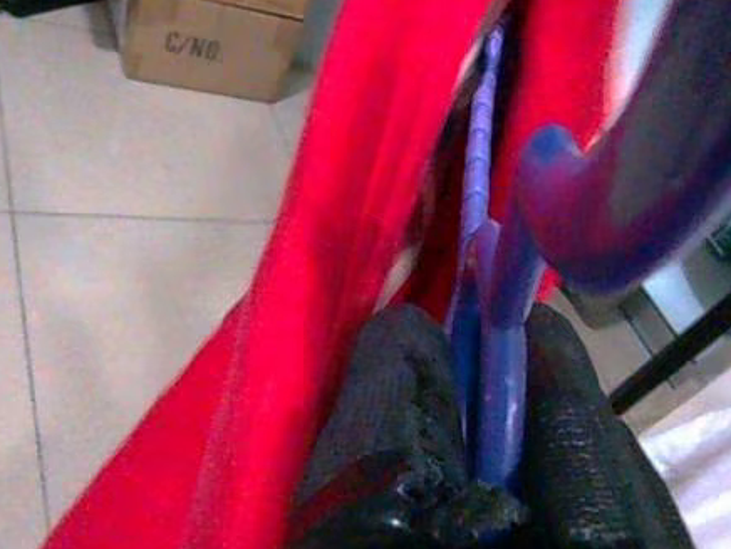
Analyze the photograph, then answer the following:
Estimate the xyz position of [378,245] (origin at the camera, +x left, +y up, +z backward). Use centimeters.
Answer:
(-0.2, 0.4, -9.9)

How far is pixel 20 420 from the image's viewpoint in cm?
86.2

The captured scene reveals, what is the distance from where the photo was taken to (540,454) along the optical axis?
6.4 cm

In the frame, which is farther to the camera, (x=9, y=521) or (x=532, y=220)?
(x=9, y=521)

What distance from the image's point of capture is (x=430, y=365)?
70 mm

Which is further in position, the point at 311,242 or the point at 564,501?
the point at 311,242

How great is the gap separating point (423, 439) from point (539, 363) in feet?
0.069

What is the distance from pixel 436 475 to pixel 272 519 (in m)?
0.023

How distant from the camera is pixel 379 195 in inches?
3.94

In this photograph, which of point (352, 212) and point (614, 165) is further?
point (352, 212)

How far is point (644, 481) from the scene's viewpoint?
61 mm

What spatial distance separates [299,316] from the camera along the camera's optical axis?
3.37 inches

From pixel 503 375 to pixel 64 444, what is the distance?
0.906 metres

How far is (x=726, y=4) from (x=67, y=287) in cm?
104.1

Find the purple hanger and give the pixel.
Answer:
(498, 319)

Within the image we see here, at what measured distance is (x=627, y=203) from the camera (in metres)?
0.050

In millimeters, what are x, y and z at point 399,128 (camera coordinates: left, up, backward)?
(-5, 22, -102)

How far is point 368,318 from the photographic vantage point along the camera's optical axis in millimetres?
90
